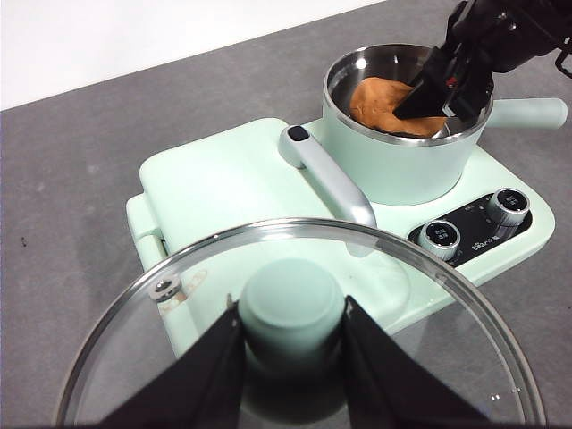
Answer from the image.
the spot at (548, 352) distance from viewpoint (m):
0.363
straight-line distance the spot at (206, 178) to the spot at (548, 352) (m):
0.351
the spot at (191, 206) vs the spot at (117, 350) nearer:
spot at (117, 350)
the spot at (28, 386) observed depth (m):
0.353
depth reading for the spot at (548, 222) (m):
0.387
